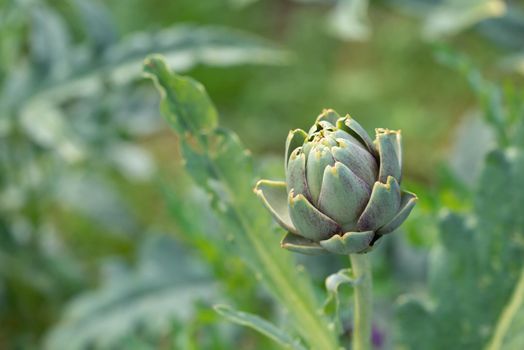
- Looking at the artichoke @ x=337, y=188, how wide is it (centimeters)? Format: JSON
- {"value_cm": 9.0}
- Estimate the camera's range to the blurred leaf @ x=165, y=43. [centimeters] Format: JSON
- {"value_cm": 144.1}
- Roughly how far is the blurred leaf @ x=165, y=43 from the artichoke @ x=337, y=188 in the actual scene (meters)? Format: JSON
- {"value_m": 0.664}
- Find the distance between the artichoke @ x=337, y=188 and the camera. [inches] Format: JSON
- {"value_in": 31.8}
